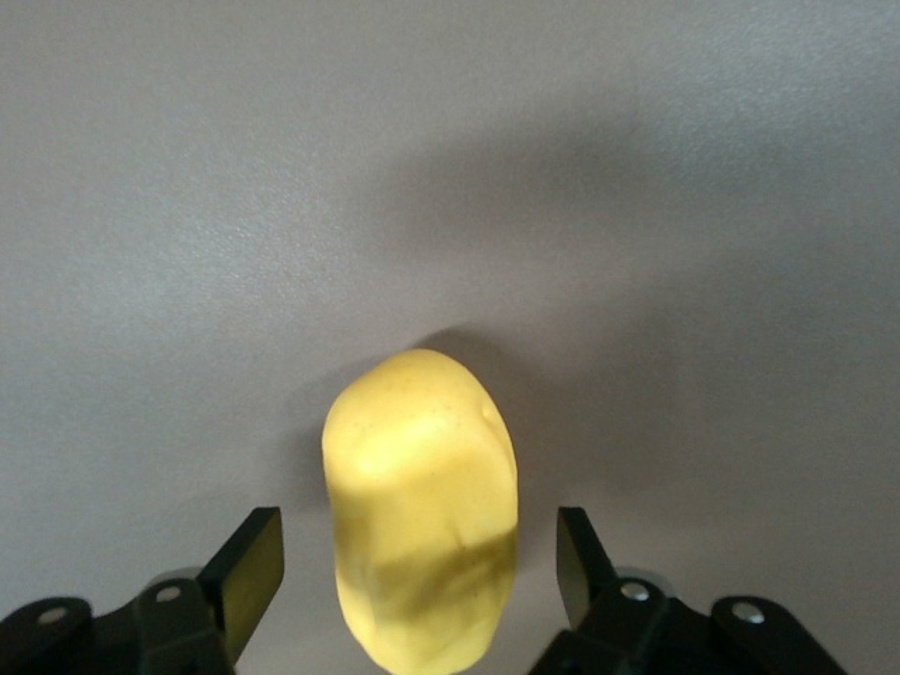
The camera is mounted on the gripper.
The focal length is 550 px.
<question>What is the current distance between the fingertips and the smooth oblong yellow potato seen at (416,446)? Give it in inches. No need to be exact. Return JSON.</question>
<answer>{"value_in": 2}</answer>
